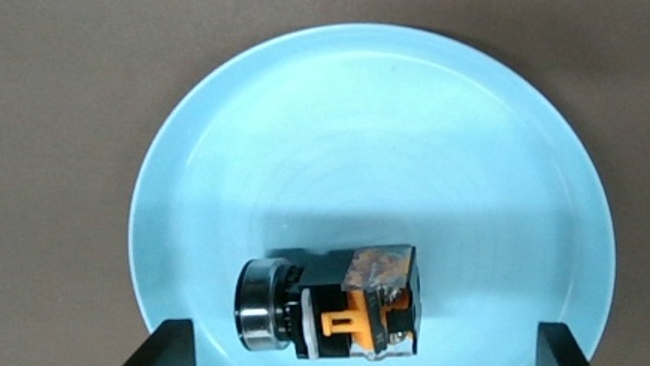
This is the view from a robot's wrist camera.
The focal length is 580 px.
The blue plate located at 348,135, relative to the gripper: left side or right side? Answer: left
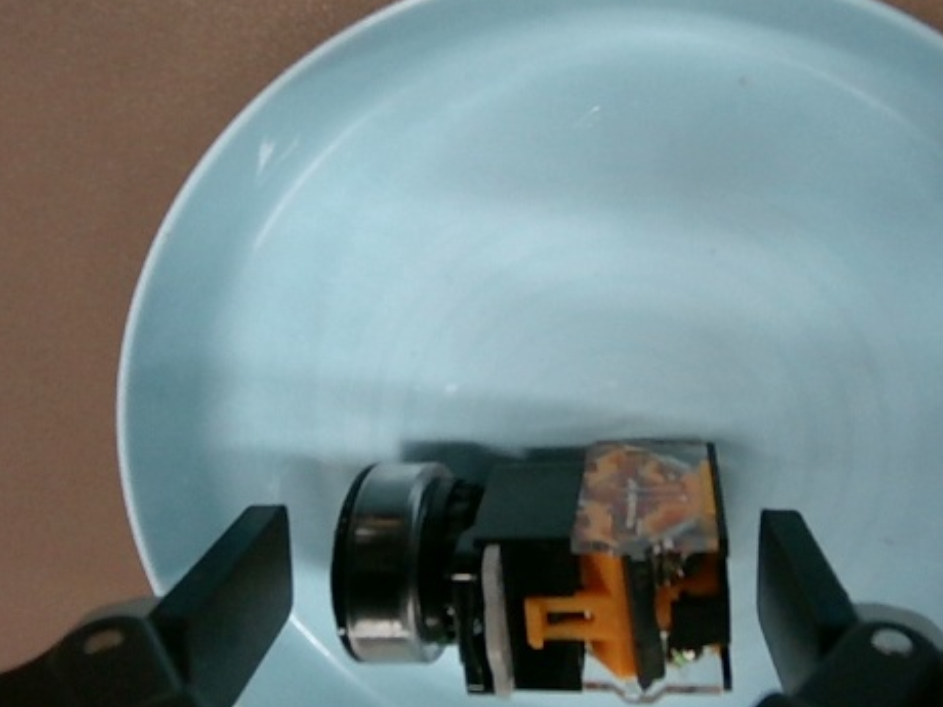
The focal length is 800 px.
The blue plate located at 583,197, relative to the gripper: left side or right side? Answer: right
